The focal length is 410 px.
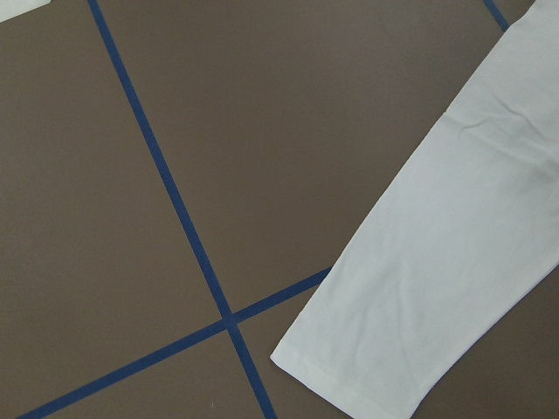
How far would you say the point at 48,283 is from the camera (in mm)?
381

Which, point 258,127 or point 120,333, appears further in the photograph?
point 258,127

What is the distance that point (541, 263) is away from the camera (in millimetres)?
388

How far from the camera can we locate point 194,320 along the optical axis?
1.230 feet

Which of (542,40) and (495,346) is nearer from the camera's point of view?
(495,346)

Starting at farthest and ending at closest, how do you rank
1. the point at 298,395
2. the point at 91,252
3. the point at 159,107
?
1. the point at 159,107
2. the point at 91,252
3. the point at 298,395

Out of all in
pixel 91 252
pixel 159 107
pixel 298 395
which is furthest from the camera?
pixel 159 107

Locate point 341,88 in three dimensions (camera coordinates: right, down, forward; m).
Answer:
(0.065, -0.130, 0.427)

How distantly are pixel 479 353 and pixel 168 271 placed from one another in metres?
0.297

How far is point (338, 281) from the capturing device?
1.258 feet

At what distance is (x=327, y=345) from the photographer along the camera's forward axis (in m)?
0.371

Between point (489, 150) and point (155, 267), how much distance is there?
0.351 m

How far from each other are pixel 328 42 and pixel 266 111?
10.5cm

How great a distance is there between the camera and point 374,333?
0.373 m

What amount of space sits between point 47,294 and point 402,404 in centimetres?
34.0

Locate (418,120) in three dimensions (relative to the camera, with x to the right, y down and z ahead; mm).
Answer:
(143, -94, 419)

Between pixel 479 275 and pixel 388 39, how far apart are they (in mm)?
263

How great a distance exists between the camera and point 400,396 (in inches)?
14.24

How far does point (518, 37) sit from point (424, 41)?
0.103 metres

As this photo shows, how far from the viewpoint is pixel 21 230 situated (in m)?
0.392

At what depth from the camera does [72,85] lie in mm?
426

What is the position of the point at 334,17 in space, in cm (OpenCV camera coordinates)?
(6.0, -21.3, 44.6)

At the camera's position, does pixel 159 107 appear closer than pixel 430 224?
No
